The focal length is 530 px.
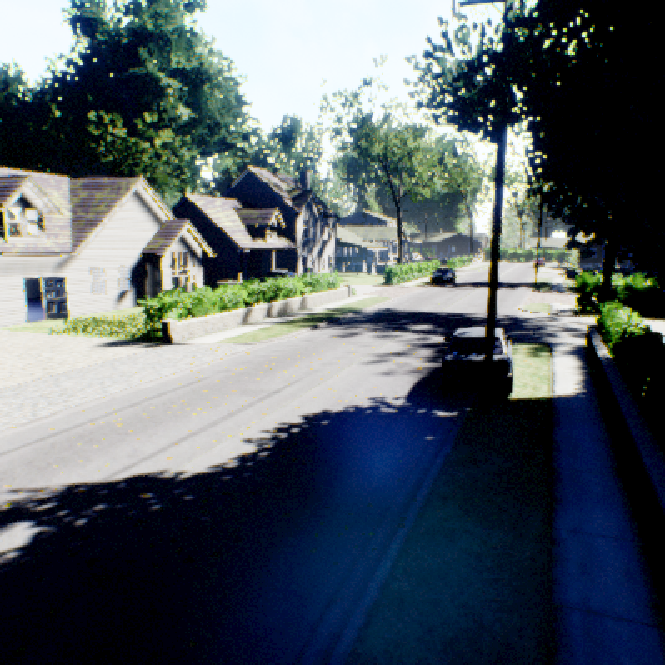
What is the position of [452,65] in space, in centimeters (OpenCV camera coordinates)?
(267, -582, 1170)

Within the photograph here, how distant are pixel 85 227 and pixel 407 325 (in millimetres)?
18514

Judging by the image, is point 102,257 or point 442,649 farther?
point 102,257

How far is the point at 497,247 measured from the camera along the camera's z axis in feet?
38.8

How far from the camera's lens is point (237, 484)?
9.28 meters

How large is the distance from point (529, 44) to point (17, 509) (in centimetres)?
1195

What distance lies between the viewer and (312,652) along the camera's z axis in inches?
213

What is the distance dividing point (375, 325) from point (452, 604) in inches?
837

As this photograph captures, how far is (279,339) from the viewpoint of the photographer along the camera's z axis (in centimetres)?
2285

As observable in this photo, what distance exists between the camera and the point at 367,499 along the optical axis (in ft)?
28.5

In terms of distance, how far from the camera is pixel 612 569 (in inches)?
254

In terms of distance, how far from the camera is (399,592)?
6.13 metres

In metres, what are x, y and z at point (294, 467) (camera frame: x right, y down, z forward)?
(-0.68, 2.53, 9.93)

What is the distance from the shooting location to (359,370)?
1737cm

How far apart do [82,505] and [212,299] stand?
16697 millimetres

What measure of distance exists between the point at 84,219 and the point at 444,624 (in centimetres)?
3125

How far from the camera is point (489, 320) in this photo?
1213 cm

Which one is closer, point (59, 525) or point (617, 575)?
point (617, 575)

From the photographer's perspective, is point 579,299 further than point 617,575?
Yes

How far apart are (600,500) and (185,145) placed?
78595 mm

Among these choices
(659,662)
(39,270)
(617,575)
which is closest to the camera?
(659,662)

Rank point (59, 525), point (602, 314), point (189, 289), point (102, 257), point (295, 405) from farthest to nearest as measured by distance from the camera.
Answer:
point (189, 289) > point (102, 257) > point (602, 314) > point (295, 405) > point (59, 525)

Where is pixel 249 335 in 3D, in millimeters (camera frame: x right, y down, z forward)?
(-3513, 180, 23358)
